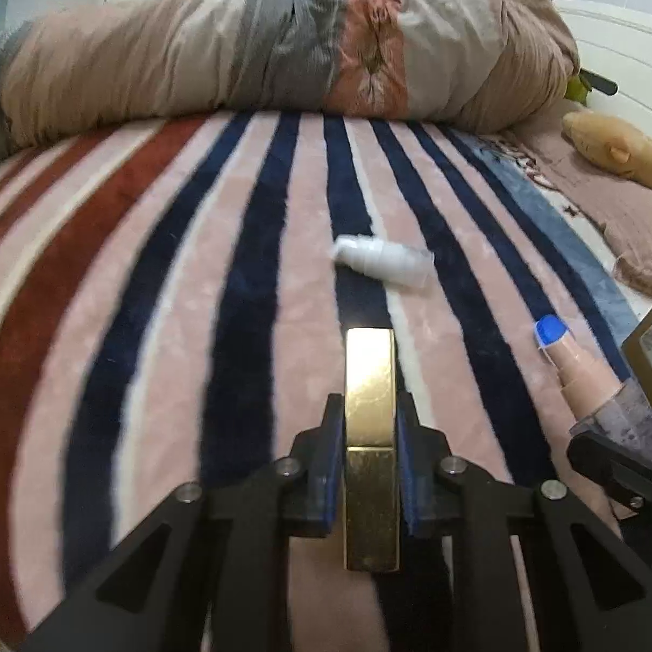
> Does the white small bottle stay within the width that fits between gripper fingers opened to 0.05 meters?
yep
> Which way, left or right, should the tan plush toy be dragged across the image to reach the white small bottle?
left
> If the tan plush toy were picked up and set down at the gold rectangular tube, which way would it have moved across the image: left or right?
left
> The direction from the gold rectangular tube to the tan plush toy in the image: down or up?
up
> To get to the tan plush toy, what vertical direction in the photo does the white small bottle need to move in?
up
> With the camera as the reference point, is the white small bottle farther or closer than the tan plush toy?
closer
